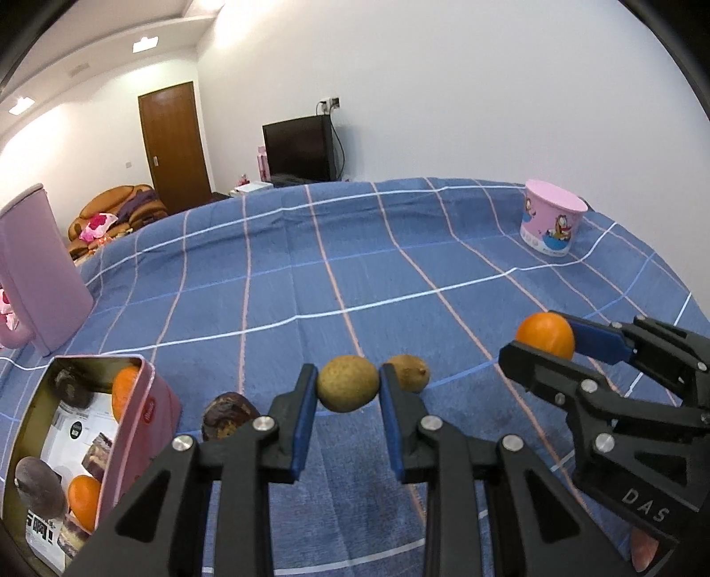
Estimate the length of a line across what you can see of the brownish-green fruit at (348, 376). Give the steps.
Physical size ~ 2.4 cm
Edge pixels: (348, 355), (348, 411)
Apparent size = 411 - 355 = 56 px
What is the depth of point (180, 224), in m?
0.316
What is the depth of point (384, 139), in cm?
121.9
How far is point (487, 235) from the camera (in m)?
0.341
